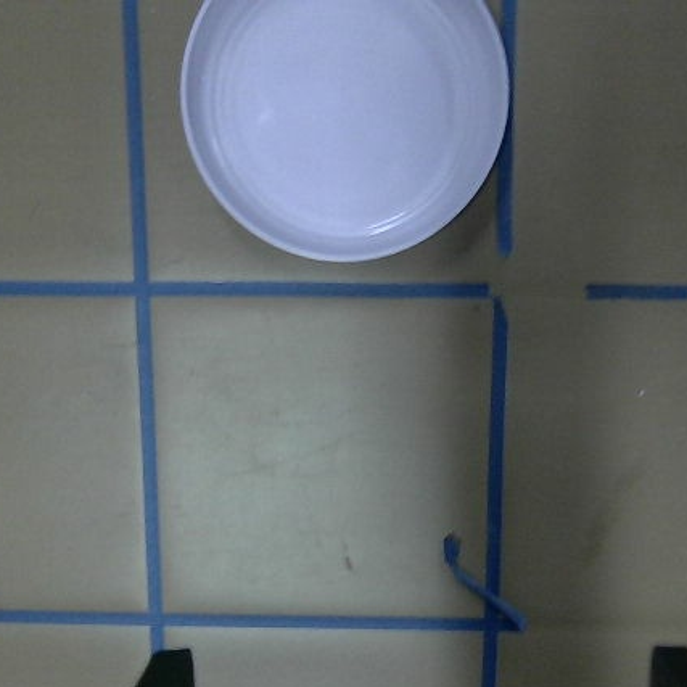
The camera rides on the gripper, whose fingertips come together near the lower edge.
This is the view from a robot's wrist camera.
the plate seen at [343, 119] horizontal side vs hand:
Left.
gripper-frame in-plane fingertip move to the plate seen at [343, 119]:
Left 1.1in and up 7.7in.
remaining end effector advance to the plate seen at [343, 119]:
13.3in.
